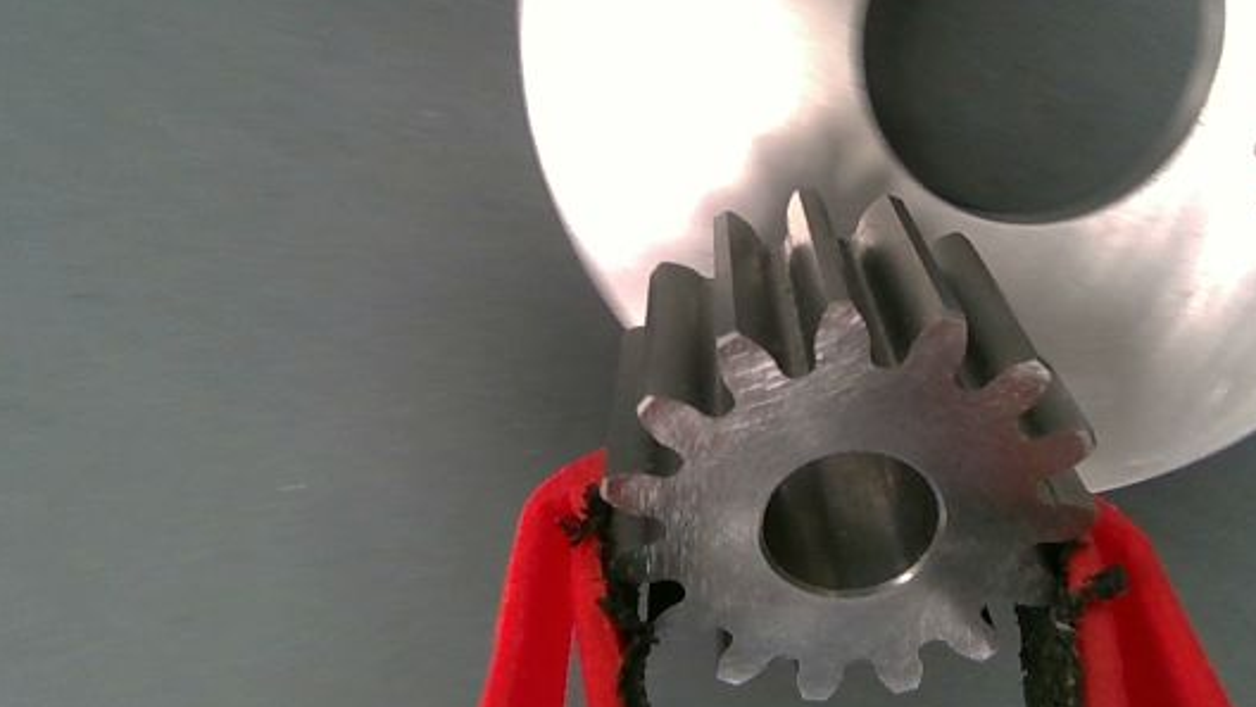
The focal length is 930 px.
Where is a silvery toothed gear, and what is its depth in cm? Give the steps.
Pixel: (848, 443)
Endpoints: (638, 577), (1019, 329)
Size in pixels = √((1019 − 638)² + (577 − 329)²) = 455 px
True size ≈ 3.8 cm
Distance from the camera = focal length × true size ÷ size in pixels = 930 × 3.8 ÷ 455 = 7.8 cm
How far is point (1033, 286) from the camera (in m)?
0.129
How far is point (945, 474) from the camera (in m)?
0.077
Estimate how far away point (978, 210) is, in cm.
13.0
